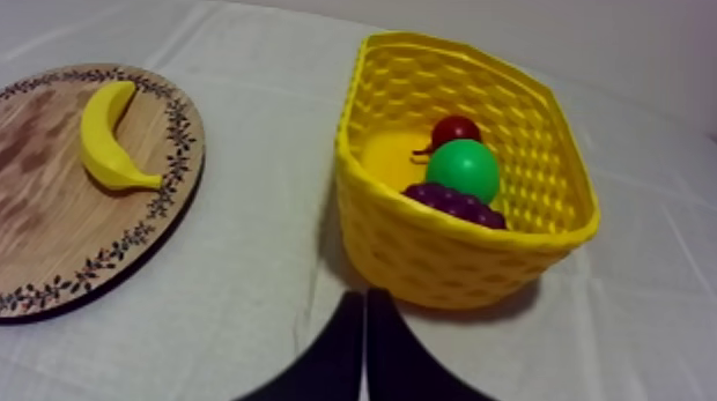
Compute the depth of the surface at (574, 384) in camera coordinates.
280 millimetres
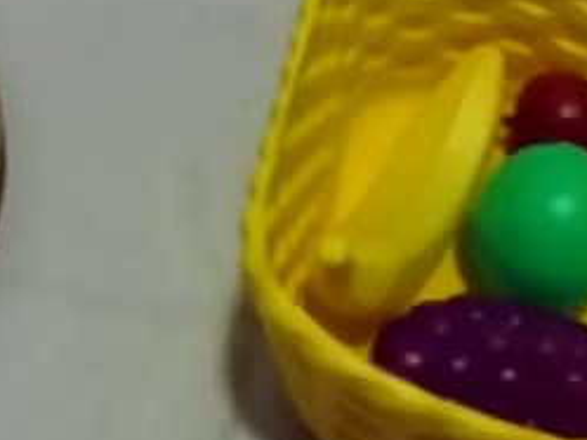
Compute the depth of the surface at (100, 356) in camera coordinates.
318 millimetres
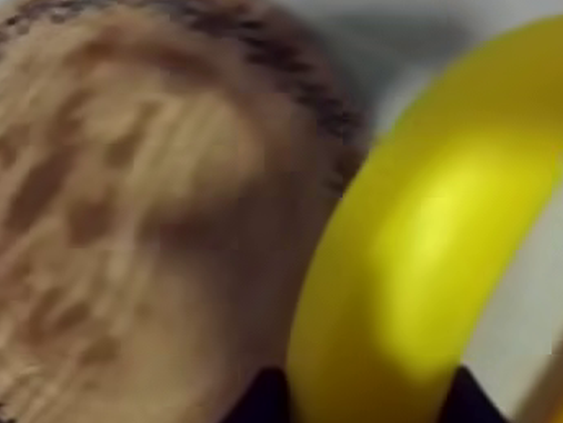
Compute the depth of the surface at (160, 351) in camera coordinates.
341 millimetres
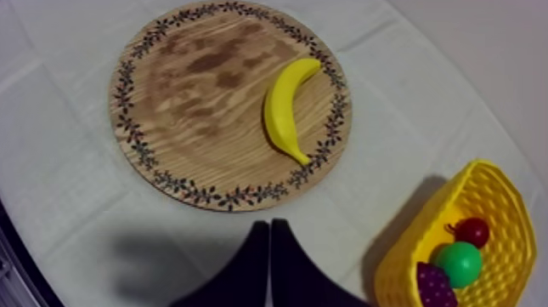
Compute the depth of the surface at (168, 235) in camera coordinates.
322 millimetres
